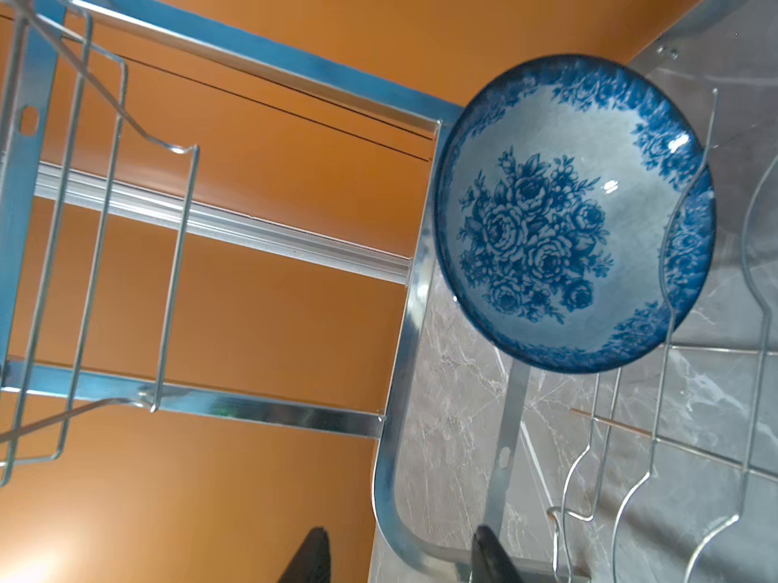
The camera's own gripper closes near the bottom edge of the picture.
How far would my fingertips travel in a straight line to get to the blue-floral bowl at pixel (568,217)? Round it. Answer: Roughly 16 cm
